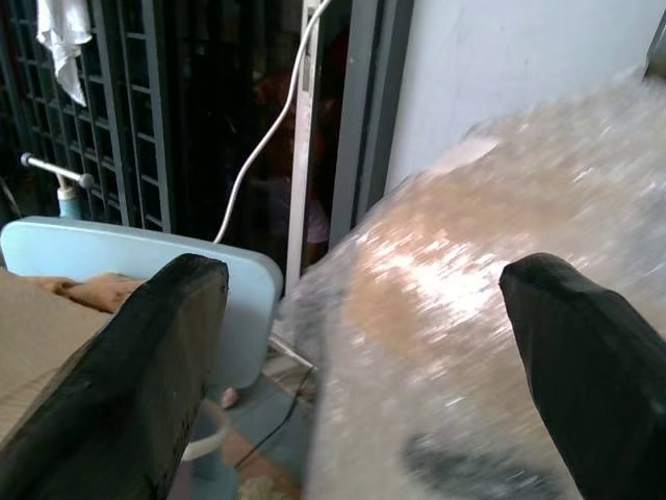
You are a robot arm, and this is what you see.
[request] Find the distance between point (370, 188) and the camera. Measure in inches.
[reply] 30.5 in
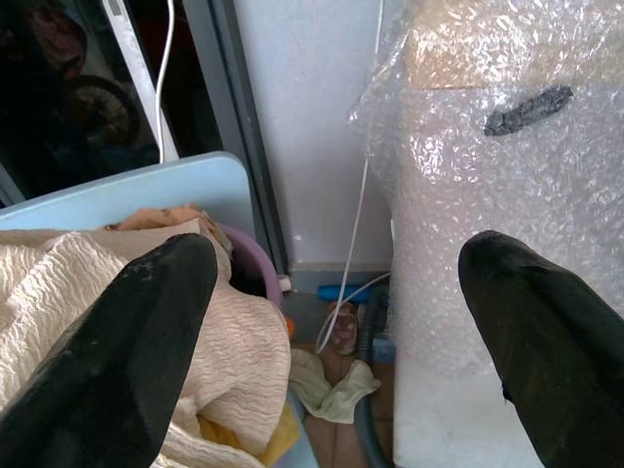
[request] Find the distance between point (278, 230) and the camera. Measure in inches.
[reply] 40.7 in
